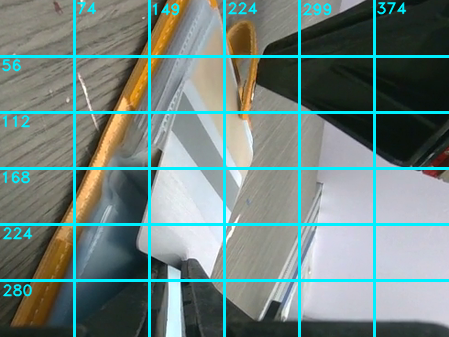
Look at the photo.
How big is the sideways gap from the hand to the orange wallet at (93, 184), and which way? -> Left by 0.02 m
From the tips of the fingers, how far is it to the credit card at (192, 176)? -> Roughly 0.03 m
